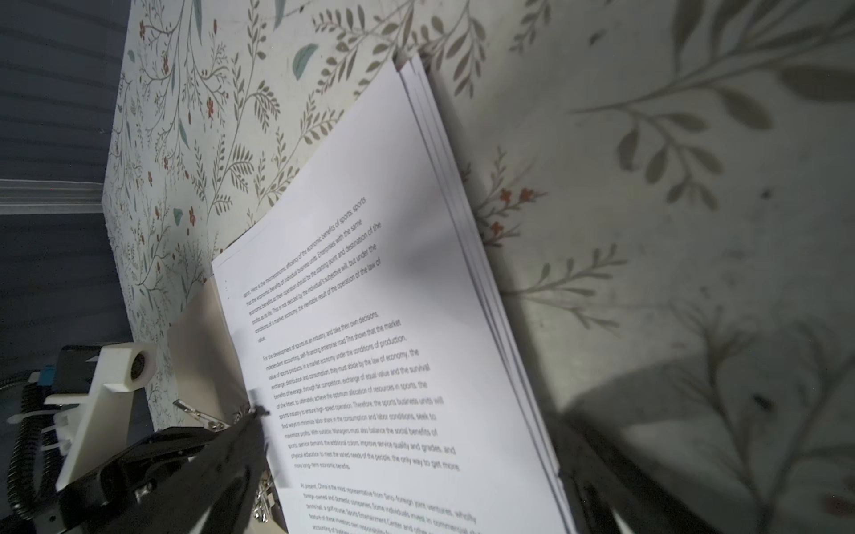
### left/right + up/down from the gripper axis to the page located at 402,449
Move 0.003 meters left and 0.046 meters down.

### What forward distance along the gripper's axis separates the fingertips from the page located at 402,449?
That'd be 0.024 meters.

